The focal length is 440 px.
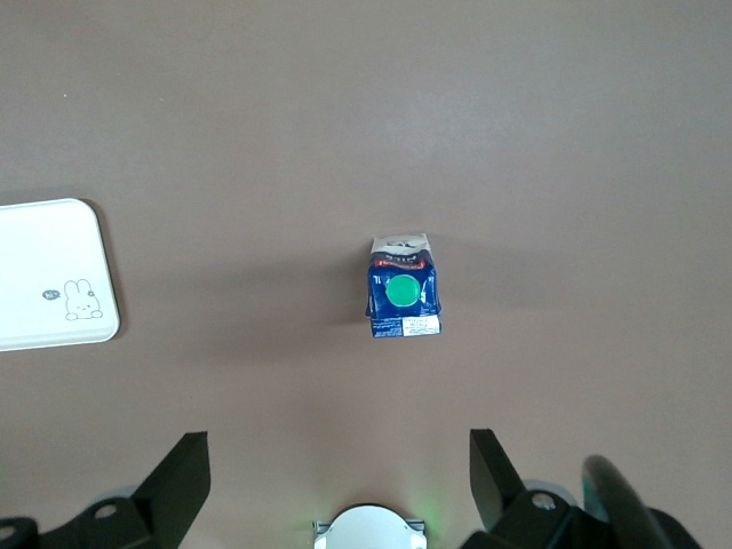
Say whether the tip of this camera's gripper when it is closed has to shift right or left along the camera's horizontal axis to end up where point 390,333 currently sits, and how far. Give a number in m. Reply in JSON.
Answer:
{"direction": "right", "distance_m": 0.034}

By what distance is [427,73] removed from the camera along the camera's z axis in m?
0.594

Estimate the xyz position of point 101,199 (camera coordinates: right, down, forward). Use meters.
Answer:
(-0.394, -0.113, 0.647)

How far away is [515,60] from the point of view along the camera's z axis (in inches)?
23.06

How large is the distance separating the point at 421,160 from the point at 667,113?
1.103 feet

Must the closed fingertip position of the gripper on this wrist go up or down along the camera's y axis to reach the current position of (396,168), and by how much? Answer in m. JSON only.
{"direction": "up", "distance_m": 0.211}

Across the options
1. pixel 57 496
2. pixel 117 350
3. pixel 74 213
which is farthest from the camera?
pixel 57 496

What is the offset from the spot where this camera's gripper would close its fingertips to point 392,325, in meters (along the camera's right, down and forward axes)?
(0.036, -0.009, 0.297)

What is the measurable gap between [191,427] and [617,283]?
0.700 m

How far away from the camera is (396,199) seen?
63.2 centimetres

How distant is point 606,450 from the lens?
0.701 m

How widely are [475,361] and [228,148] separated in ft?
1.581

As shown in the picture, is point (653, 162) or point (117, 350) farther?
point (117, 350)

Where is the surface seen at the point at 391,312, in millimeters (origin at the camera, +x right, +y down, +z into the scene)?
(24, 38, 457)

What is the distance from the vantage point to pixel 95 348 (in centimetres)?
69.8

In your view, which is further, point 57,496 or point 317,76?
point 57,496

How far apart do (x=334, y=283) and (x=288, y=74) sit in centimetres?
29.7

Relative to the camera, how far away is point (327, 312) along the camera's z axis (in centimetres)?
67.1

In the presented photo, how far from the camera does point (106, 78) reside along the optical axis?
61.1cm

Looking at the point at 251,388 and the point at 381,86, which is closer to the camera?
the point at 381,86

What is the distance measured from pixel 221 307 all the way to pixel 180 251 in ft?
0.339

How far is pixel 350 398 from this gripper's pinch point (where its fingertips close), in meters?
0.552

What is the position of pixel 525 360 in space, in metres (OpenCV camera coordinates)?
(0.240, 0.129, 0.674)

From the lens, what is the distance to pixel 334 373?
692 mm

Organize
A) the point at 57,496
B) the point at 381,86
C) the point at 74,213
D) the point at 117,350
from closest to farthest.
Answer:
1. the point at 381,86
2. the point at 74,213
3. the point at 117,350
4. the point at 57,496

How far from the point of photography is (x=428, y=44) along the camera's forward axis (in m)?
0.586

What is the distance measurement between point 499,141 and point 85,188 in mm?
600
